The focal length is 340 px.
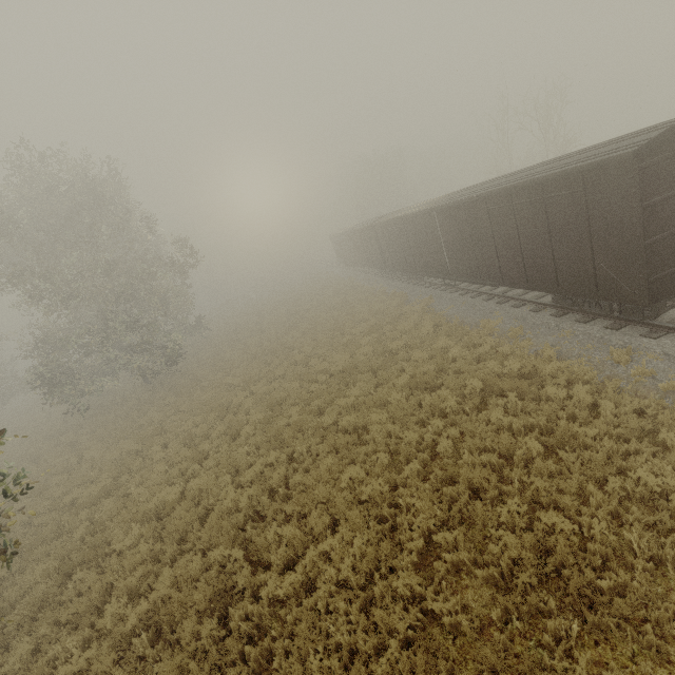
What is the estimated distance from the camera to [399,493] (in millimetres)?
7938

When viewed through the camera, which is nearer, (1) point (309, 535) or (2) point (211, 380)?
(1) point (309, 535)

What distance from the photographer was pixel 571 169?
8.68m

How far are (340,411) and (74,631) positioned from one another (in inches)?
338

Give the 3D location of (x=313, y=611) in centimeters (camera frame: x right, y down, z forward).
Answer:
(-42, 479, 591)

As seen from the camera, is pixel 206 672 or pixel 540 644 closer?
pixel 540 644

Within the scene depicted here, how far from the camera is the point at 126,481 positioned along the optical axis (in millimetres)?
13188

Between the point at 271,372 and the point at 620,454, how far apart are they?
46.3 ft

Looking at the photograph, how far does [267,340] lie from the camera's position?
2592 centimetres

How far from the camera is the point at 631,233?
7.96 metres

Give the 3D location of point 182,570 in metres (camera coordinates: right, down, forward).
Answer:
(-3.44, 5.18, 7.52)

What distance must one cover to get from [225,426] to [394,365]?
7432mm

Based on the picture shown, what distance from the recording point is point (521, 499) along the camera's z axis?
638 centimetres

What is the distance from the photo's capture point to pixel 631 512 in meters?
5.75

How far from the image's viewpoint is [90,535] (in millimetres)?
10453

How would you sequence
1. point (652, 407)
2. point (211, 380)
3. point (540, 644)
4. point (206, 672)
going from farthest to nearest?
point (211, 380)
point (652, 407)
point (206, 672)
point (540, 644)

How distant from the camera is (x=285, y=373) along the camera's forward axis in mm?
17750

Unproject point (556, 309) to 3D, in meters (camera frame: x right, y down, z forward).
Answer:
(8.00, -1.02, 12.34)

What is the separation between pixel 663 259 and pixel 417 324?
33.4 ft

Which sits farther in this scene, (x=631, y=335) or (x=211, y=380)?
(x=211, y=380)

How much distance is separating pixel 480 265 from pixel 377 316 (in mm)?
7310

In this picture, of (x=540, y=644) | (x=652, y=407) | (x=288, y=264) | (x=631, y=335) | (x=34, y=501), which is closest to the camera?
(x=540, y=644)

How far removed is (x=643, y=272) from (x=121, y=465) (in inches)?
715
